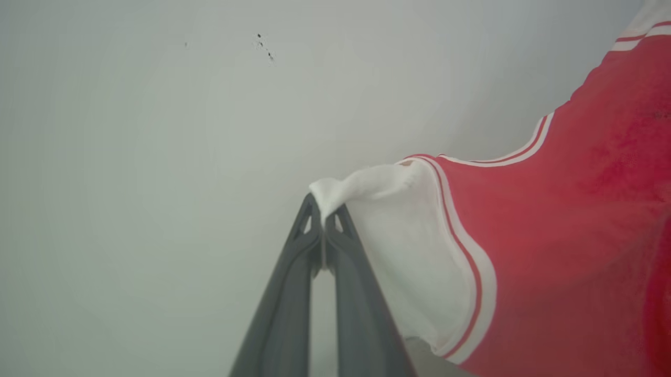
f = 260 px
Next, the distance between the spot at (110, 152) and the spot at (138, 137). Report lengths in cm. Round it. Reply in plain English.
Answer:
It's about 5 cm.
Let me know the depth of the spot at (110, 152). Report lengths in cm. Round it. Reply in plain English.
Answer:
34 cm.
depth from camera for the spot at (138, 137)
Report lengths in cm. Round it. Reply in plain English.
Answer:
The camera is 34 cm from the spot at (138, 137).
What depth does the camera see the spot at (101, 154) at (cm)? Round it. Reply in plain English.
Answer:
Looks like 34 cm.
